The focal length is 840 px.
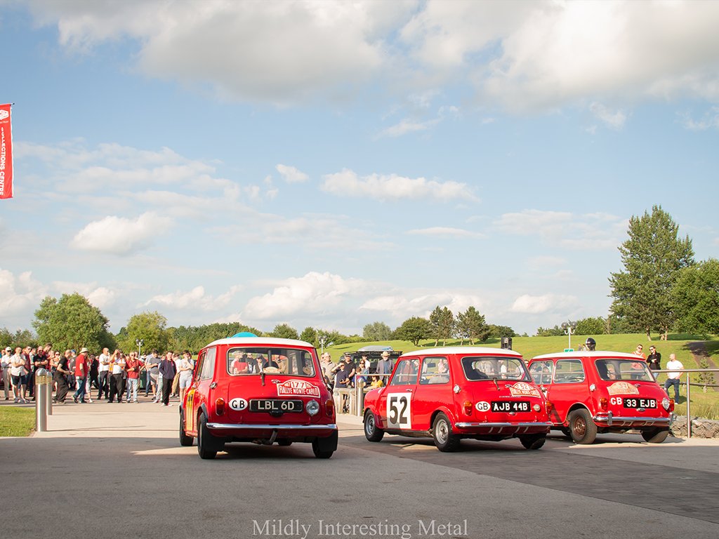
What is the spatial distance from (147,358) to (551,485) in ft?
88.0

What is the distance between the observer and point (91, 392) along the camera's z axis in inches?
1670

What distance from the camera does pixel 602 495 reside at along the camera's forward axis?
9.00 metres

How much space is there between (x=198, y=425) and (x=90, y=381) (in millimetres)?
22768

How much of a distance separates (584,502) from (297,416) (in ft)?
17.1

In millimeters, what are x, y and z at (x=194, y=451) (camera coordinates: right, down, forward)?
(-2692, 2979, 13680)

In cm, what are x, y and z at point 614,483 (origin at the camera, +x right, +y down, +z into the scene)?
(305, 257, 1004)

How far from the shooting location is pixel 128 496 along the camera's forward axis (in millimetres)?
8336

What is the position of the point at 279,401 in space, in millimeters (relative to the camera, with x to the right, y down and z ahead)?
(-1196, 1959, 12453)

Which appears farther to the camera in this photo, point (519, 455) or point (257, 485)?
point (519, 455)

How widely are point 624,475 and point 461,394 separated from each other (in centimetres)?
382

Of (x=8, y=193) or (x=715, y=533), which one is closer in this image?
(x=715, y=533)

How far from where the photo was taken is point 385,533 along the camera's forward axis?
259 inches

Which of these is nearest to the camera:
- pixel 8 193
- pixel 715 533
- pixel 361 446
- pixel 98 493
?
pixel 715 533

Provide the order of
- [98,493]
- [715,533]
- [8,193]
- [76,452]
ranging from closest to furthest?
[715,533]
[98,493]
[76,452]
[8,193]

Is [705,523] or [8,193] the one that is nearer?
[705,523]

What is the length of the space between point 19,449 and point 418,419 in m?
6.80

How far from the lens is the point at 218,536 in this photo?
6.34m

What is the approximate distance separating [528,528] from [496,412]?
7.39 meters

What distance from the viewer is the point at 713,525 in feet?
23.4

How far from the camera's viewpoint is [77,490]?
873cm

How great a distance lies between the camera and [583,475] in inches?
431

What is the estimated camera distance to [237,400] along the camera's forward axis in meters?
12.3
